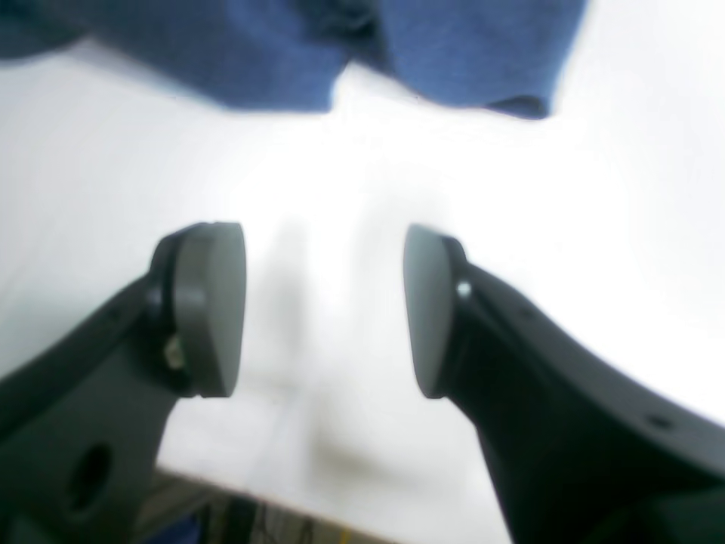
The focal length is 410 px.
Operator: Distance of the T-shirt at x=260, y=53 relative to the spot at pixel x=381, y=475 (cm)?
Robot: Straight line: 22.0 cm.
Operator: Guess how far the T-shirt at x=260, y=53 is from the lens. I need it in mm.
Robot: It's roughly 218 mm from the lens.
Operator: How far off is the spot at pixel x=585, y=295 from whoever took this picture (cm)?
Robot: I'd estimate 19.3 cm.
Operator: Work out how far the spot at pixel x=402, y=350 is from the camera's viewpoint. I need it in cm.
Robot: That's 19.5 cm.
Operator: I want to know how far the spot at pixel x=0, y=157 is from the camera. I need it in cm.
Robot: About 23.1 cm from the camera.
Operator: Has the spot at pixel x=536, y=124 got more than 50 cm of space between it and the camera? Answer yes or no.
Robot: No.
